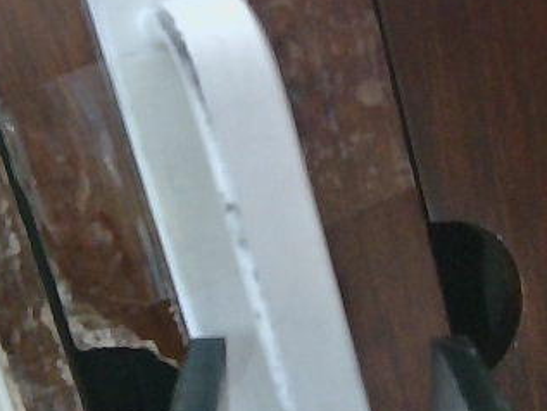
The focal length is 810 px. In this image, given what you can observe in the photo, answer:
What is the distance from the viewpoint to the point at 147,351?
0.162m

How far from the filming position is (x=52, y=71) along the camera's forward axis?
0.149m

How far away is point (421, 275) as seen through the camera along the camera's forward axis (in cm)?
17.9

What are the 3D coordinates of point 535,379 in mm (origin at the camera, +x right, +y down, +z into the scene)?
(62, 41, 192)

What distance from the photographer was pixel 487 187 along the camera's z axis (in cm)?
18.2

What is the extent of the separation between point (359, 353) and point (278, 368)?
4.6 cm

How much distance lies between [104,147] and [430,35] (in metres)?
0.073

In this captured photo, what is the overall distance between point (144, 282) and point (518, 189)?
0.087 metres

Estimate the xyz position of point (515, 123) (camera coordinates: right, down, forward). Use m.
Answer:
(0.054, -0.019, 0.182)

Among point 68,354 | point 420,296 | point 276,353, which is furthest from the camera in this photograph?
point 420,296

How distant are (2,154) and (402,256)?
0.280 ft

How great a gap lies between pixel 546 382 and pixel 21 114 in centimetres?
13.3

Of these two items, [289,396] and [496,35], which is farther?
[496,35]

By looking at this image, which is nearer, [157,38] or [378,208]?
[157,38]

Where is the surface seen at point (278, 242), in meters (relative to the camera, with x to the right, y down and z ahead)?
(0.001, 0.006, 0.130)

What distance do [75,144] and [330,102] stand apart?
0.052 metres

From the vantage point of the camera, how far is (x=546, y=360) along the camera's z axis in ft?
0.631

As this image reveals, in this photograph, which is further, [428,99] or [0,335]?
[428,99]

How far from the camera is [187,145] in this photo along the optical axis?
5.93 inches

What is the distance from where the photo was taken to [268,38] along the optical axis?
0.527ft

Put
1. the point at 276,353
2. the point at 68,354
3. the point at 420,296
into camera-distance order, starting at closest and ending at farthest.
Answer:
the point at 276,353 → the point at 68,354 → the point at 420,296

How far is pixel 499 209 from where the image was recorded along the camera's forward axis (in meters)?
0.183

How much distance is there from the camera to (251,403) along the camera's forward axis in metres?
0.160
